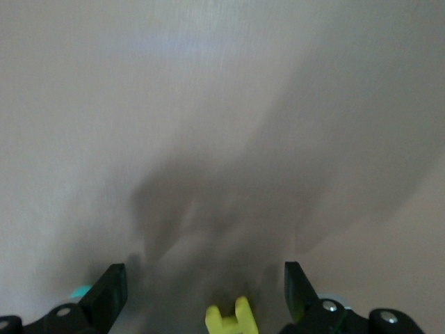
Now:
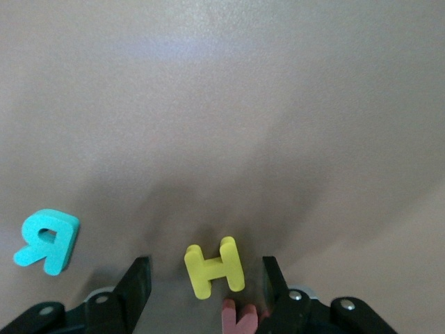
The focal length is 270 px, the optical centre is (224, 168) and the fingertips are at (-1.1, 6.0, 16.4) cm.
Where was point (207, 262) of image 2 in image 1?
[225, 322]
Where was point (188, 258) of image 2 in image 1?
[209, 321]
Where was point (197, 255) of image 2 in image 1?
[216, 317]
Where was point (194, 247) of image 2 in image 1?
[213, 310]
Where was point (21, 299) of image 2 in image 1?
out of view
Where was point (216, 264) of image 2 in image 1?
[233, 325]
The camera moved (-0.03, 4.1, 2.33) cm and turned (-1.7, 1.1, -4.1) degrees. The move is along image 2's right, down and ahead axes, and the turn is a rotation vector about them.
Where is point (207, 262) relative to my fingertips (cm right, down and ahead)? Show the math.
Same point in image 1: (225, 322)
Lens distortion: small
Corrected for the turn = (225, 322) rotated by (1.7, -1.1, 4.1) degrees = (209, 311)
Parallax in y = 311 - 262 = 49 px
Pixels from centre = 311 - 168 = 143 px
Depth = (focal length * move down - pixels from centre * move ahead) / parallax = (270 * 4.1 - 143 * 2.33) / 49 = (1107 - 333.19) / 49 = 773.81 / 49 = 15.8 cm
Right of the camera = (x - centre x) * depth / focal length = (207 - 224) * 15.8 / 270 = -1.0 cm
Down from the camera = (y - centre y) * depth / focal length = (262 - 168) * 15.8 / 270 = 5.5 cm
Offset = (right, down, depth) - fingertips = (-1.0, 5.5, 15.8) - (-1.1, 6.0, 16.4) = (0.1, -0.5, -0.6) cm
Between the fingers? yes
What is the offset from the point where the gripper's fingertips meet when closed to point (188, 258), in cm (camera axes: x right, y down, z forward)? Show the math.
Same point in image 1: (209, 321)
Lens distortion: small
Corrected for the turn = (209, 321) rotated by (1.7, -1.1, 4.1) degrees = (194, 309)
Parallax in y = 309 - 258 = 51 px
Pixels from centre = 309 - 168 = 141 px
Depth = (focal length * move down - pixels from centre * move ahead) / parallax = (270 * 4.1 - 141 * 2.33) / 51 = (1107 - 328.53) / 51 = 778.47 / 51 = 15.3 cm
Right of the camera = (x - centre x) * depth / focal length = (188 - 224) * 15.3 / 270 = -2.0 cm
Down from the camera = (y - centre y) * depth / focal length = (258 - 168) * 15.3 / 270 = 5.1 cm
Offset = (right, down, depth) - fingertips = (-2.0, 5.1, 15.3) - (-1.1, 6.0, 16.4) = (-0.9, -0.9, -1.1) cm
Between the fingers? yes
